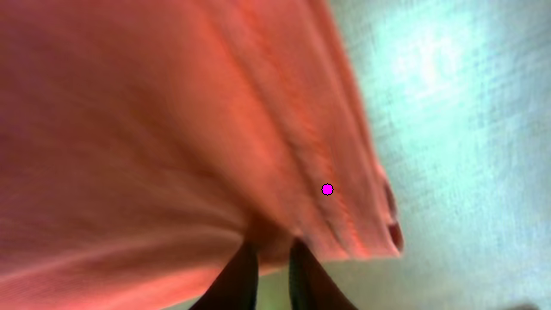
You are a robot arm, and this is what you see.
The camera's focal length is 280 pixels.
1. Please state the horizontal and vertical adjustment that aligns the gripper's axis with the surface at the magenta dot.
2 cm to the right and 3 cm up
